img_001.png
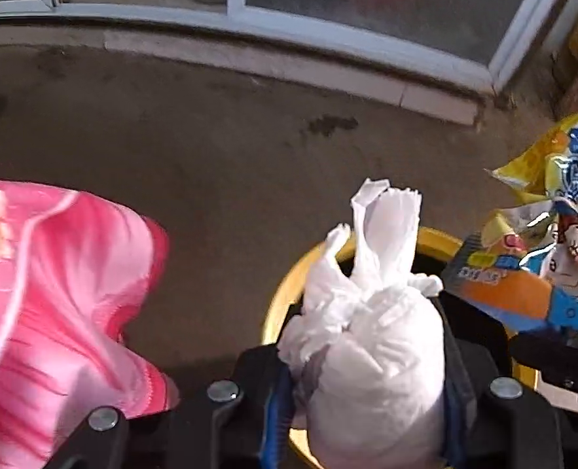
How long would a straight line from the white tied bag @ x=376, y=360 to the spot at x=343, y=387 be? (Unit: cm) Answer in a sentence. I get 1 centimetre.
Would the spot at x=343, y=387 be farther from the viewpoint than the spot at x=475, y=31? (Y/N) N.
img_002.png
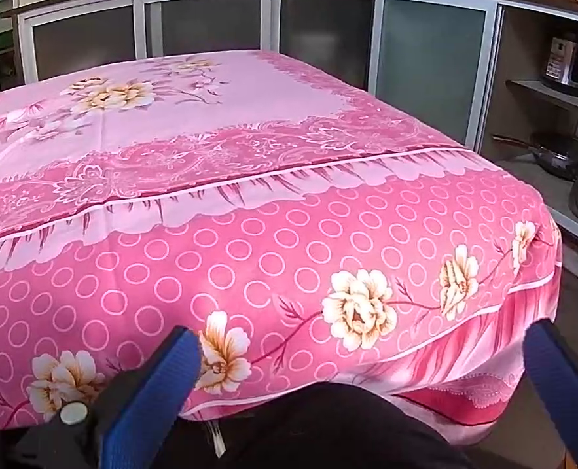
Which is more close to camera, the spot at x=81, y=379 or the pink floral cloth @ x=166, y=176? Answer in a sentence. The spot at x=81, y=379 is closer.
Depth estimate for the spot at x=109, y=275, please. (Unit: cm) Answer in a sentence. It's about 20 centimetres away.
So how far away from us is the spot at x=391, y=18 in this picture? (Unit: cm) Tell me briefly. Somewhere near 138 centimetres.
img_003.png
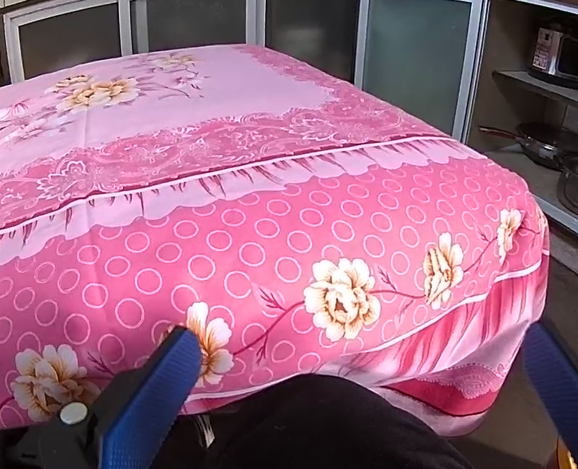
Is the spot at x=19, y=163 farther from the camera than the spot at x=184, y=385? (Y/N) Y.
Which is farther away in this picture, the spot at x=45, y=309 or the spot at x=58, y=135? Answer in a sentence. I think the spot at x=58, y=135.
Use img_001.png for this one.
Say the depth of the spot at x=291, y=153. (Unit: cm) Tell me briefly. Depth: 80 centimetres.
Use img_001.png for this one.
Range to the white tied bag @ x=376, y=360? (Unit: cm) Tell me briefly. About 8 centimetres from the camera.
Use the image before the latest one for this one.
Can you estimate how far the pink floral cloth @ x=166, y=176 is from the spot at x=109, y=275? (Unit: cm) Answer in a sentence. I'd say 12 centimetres.
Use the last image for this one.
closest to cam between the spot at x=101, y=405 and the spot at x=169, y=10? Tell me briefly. Looks like the spot at x=101, y=405.
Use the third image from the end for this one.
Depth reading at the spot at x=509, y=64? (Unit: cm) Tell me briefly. 67 centimetres or so.
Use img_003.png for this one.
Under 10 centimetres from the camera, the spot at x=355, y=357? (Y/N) N.
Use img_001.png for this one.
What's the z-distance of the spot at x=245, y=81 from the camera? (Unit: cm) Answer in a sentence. That's 90 centimetres.
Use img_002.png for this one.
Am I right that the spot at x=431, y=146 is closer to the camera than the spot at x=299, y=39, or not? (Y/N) Y.
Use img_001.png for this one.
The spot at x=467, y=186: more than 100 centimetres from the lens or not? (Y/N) N.
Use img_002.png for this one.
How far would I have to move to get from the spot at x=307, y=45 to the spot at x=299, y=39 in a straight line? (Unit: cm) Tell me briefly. Around 5 centimetres.
